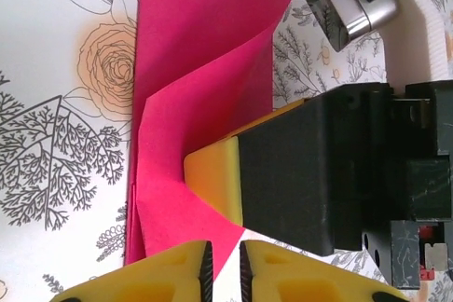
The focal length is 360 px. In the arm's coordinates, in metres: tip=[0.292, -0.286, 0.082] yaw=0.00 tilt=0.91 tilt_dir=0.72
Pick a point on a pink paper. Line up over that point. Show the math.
Pink paper: at (204, 38)
Going straight down, the gripper lands at: (105, 224)
Error right in the picture ≈ 0.049 m
Error up in the picture ≈ 0.085 m
Picture right, in the arm's axes = (cos(yaw), sin(yaw)) = (cos(0.00), sin(0.00)) = (1.000, 0.000)
Picture up, in the arm's axes = (-sin(yaw), cos(yaw)) = (0.000, 1.000)
Move = error right × picture right + error up × picture up = 0.049 × (1.000, 0.000) + 0.085 × (0.000, 1.000) = (0.049, 0.085) m
New position = tip + move = (0.292, -0.286) + (0.049, 0.085) = (0.341, -0.201) m
Length of the move = √(0.049² + 0.085²) = 0.098 m
Lined up to begin with (within 0.02 m)? 0.098 ≥ 0.02, so no
